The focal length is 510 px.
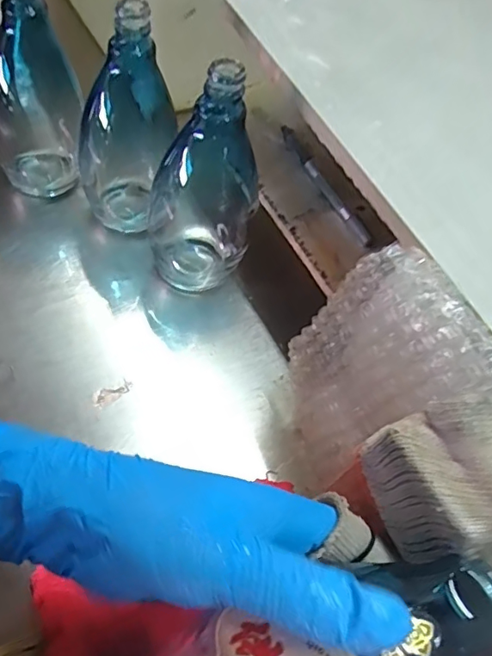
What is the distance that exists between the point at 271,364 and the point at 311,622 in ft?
0.819

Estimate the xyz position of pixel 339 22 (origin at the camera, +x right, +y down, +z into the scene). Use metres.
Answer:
(0.052, -0.187, 0.383)

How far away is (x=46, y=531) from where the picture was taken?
0.163 m

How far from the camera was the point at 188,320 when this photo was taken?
1.306 ft

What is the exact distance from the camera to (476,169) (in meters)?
0.325

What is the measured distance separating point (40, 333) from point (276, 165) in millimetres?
214

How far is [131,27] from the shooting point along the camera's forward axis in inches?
13.51

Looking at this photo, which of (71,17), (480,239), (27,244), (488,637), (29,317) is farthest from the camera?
(71,17)

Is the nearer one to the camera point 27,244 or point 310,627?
point 310,627

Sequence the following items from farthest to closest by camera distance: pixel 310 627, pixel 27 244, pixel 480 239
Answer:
pixel 27 244 > pixel 480 239 > pixel 310 627

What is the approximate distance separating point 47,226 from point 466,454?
354mm

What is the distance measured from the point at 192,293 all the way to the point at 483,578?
28.4 centimetres

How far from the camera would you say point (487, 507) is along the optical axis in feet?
0.614

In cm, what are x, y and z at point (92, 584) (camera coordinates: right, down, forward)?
(-5.7, 9.6, 17.0)

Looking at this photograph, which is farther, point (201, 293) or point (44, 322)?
point (201, 293)

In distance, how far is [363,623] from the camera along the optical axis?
0.131 metres

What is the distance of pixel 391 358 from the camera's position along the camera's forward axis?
10.07 inches

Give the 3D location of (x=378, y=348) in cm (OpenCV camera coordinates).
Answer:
(6.0, 1.4, 26.2)

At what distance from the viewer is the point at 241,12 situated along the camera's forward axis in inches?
15.11

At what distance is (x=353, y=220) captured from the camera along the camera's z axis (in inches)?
15.22

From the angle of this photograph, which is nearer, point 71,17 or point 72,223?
point 72,223

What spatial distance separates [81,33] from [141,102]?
340 mm

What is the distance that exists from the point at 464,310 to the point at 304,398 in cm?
11.5
